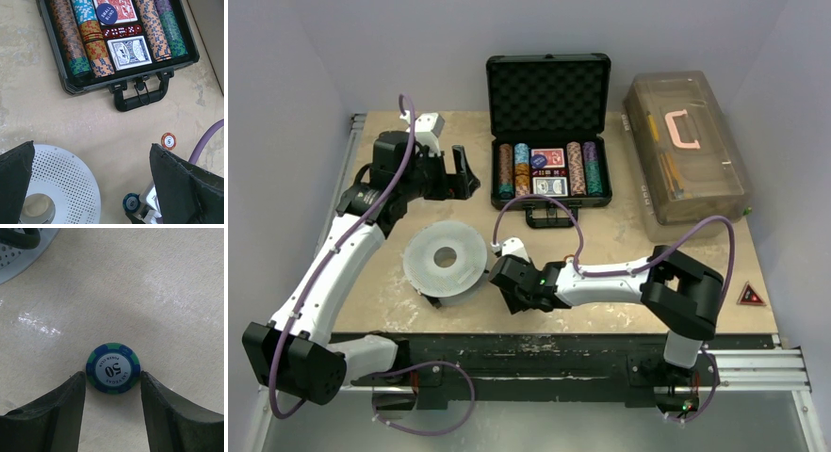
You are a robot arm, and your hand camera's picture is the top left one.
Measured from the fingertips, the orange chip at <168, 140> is 35 centimetres away.
